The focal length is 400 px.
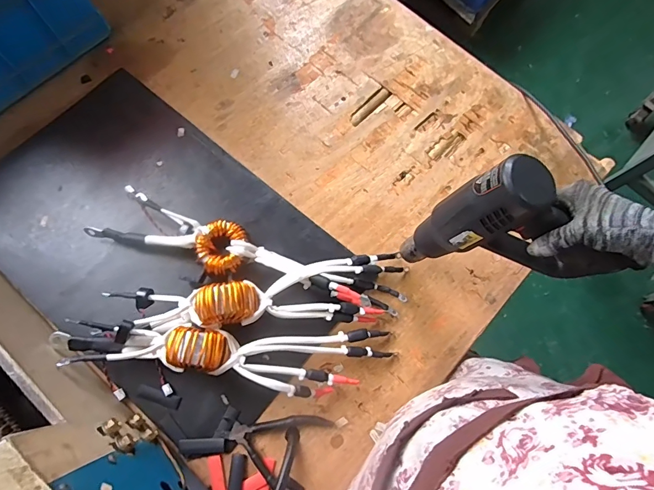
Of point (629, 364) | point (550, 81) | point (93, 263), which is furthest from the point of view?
point (550, 81)

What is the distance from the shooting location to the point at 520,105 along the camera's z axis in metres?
0.712

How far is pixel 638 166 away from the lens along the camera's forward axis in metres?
1.034

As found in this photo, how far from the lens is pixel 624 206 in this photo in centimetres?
37.8

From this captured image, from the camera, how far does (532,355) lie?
129.2 centimetres

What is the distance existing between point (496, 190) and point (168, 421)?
1.667 feet

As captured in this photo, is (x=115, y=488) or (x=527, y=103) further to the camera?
(x=527, y=103)

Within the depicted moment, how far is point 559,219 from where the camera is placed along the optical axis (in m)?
0.415

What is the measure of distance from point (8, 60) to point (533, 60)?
5.833 ft

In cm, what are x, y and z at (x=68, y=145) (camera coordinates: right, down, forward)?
(-42.7, -16.4, 65.5)

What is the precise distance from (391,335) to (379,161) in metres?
0.290

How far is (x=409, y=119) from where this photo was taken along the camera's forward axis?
0.697 meters

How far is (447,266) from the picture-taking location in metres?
0.622

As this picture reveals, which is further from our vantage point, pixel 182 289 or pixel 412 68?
pixel 412 68

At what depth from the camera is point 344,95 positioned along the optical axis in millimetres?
705

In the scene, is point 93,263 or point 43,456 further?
point 93,263

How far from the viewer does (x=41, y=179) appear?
63.9cm

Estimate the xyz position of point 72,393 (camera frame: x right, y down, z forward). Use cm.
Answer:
(-29.6, 17.3, 46.0)

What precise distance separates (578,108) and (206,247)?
1.664m

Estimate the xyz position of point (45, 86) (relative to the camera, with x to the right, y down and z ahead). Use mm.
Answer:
(-493, -277, 693)

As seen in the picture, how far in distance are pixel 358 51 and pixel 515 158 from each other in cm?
45.6

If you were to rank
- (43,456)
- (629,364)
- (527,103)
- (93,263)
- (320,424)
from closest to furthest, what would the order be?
(43,456), (320,424), (93,263), (527,103), (629,364)

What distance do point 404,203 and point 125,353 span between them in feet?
1.508
